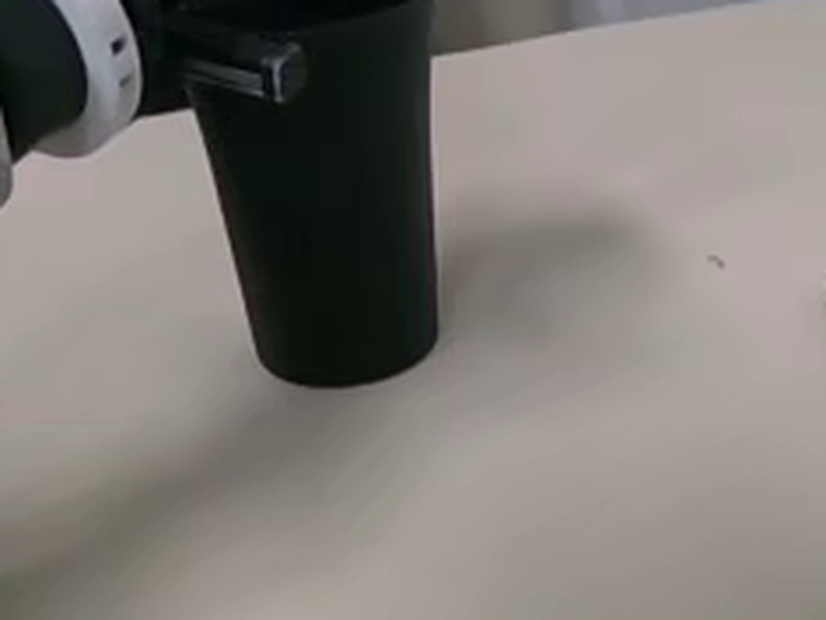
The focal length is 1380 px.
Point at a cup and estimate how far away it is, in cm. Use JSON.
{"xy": [323, 173], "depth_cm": 37.4}
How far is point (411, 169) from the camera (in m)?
0.392
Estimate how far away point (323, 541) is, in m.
0.342
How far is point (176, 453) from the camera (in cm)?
38.8
